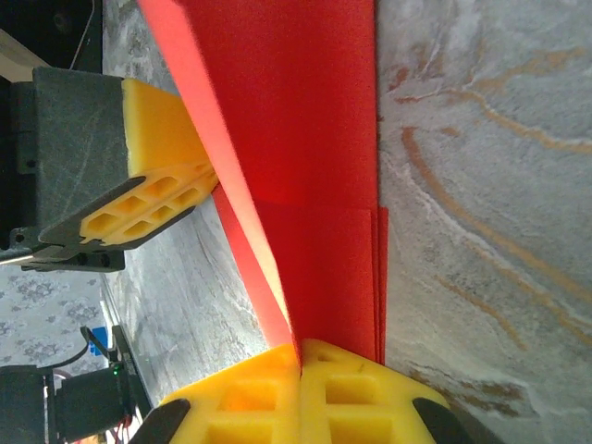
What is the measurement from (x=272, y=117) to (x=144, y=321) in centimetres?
29.6

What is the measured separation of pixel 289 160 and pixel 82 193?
0.231 feet

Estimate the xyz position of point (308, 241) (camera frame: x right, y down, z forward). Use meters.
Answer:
(0.003, 0.005, 0.087)

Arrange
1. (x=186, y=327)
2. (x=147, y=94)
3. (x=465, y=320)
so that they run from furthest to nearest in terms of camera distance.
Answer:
(x=186, y=327) > (x=147, y=94) > (x=465, y=320)

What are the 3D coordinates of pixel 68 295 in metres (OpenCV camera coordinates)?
(-0.393, 0.126, 0.615)

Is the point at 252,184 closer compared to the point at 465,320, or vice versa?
the point at 465,320

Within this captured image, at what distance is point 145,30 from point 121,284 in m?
0.29

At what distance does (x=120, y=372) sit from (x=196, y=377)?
0.24 metres

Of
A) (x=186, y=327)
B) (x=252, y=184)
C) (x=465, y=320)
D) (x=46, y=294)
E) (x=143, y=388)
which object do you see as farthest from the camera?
(x=46, y=294)

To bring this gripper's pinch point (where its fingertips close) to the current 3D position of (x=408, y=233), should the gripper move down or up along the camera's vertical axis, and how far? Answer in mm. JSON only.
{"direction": "up", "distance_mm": 33}

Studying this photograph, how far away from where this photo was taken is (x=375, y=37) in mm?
77

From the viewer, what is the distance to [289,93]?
3.20 inches

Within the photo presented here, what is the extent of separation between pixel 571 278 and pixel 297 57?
0.215ft

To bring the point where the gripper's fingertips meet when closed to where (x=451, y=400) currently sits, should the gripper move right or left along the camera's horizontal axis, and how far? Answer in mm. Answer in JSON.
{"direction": "right", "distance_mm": 28}

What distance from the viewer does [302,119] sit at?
0.08 meters

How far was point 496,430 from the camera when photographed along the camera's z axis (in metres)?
0.06

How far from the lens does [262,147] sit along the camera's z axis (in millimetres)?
86

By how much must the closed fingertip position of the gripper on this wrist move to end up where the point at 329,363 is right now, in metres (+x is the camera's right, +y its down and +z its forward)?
(0.006, -0.005, -0.016)

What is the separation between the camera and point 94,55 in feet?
1.39

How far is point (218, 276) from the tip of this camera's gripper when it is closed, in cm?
8.0

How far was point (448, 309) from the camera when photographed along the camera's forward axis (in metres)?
0.07

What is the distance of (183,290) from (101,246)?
7.9 cm

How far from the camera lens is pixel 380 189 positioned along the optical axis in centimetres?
7.9

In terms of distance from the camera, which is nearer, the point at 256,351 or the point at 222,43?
the point at 222,43

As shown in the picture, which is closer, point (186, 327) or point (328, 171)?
point (328, 171)

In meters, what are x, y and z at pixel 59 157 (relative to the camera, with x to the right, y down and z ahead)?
(-0.076, -0.021, 0.114)

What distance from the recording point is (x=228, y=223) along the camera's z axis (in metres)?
0.14
